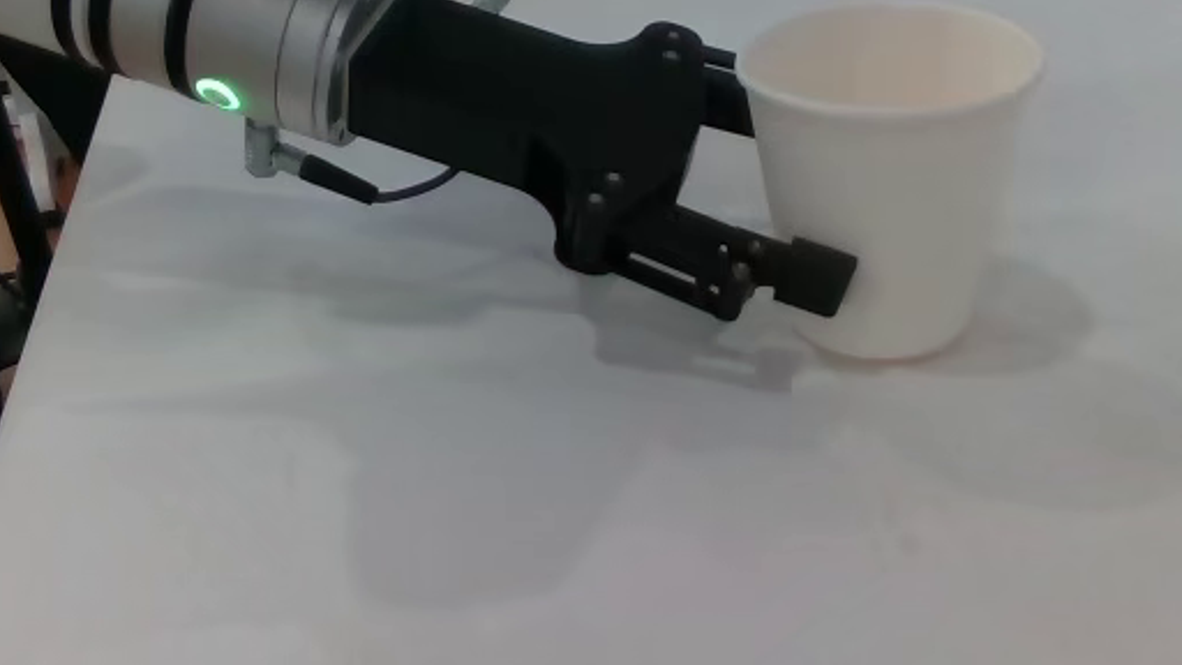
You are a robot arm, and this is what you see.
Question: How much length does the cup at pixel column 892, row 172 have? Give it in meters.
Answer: Approx. 0.101 metres.

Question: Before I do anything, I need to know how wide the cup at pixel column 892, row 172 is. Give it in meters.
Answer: Approx. 0.064 metres.

